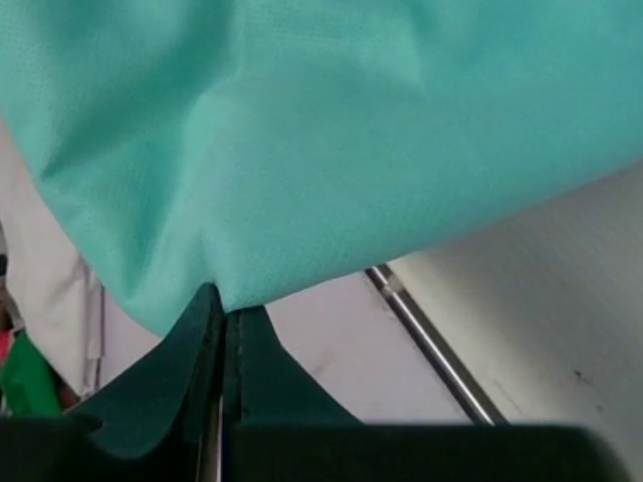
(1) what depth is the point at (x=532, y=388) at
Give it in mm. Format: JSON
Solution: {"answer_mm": 270}
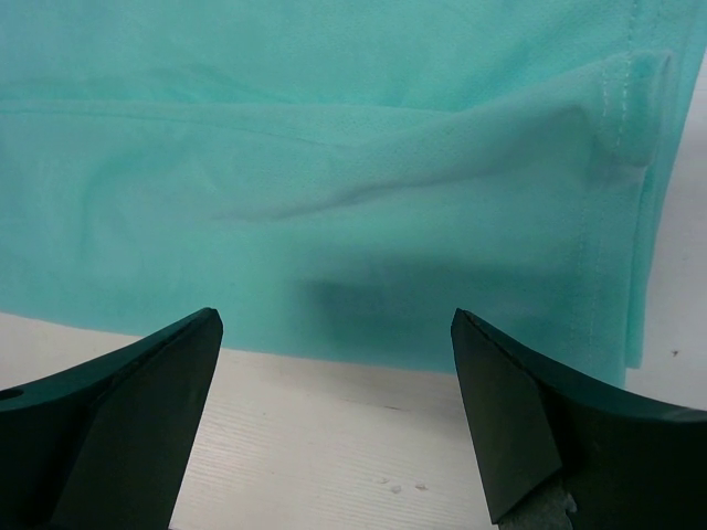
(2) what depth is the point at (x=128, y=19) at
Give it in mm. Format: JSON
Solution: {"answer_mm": 181}
